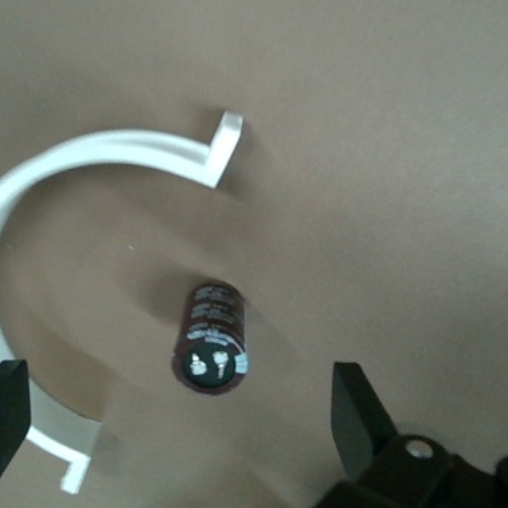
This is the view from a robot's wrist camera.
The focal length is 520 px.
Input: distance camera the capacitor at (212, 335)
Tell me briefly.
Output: I'd estimate 19.4 cm.
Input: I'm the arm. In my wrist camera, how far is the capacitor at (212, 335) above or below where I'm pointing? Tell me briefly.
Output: I'd say 0.7 cm up.
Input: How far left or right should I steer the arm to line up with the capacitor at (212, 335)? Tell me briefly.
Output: That's 1.0 cm right.
